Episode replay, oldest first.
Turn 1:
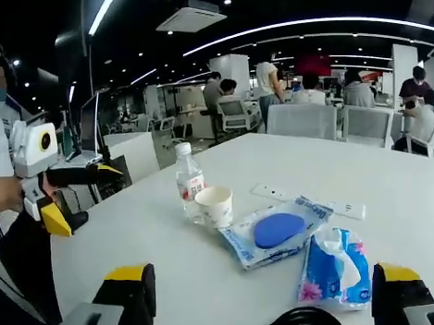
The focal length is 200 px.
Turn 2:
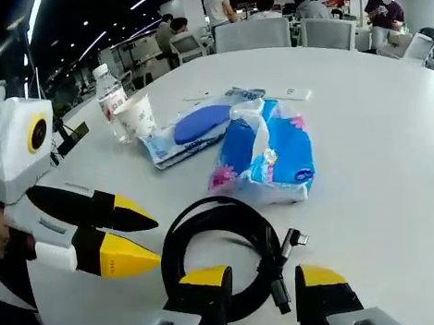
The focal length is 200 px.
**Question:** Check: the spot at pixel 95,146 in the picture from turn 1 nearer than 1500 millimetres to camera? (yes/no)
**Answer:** Yes

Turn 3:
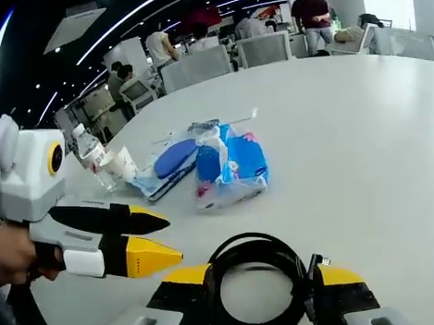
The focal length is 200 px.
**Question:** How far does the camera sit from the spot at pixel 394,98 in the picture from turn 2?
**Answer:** About 268 millimetres

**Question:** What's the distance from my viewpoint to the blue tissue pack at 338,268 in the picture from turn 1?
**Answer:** About 193 millimetres

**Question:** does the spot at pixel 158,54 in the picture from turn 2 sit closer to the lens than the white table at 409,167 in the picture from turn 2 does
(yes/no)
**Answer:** No

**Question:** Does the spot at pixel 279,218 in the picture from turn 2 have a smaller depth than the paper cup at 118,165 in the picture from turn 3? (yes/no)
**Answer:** Yes

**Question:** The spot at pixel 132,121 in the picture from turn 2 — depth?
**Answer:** About 318 millimetres

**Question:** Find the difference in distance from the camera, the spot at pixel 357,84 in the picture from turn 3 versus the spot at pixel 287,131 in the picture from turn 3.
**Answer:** About 72 millimetres

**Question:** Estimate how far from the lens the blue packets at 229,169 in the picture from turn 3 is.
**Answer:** About 247 millimetres

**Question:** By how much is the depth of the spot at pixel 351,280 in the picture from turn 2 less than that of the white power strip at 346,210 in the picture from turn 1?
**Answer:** 261 millimetres

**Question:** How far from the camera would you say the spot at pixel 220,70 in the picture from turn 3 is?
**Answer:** About 1159 millimetres

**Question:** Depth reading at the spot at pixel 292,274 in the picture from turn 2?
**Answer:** About 128 millimetres

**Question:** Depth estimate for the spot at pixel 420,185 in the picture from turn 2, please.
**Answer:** About 130 millimetres

